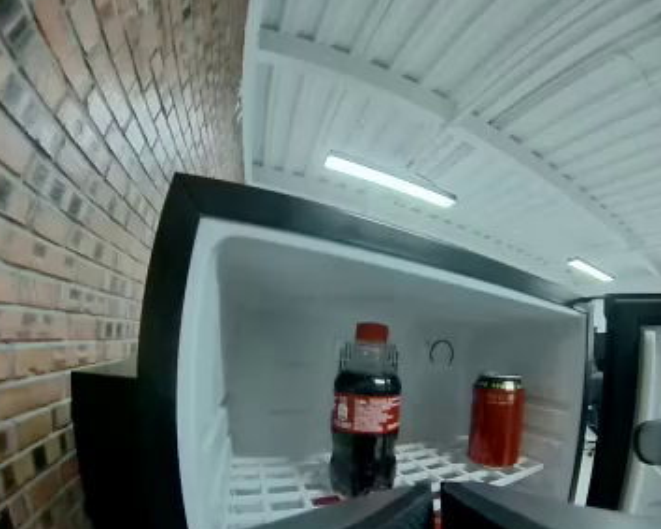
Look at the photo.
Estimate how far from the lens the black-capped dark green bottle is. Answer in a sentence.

I can't see the black-capped dark green bottle here.

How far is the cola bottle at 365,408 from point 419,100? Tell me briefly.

About 6.5 ft apart.

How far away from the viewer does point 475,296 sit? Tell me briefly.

Roughly 0.7 ft.

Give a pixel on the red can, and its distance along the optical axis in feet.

495,421, 0.8 ft

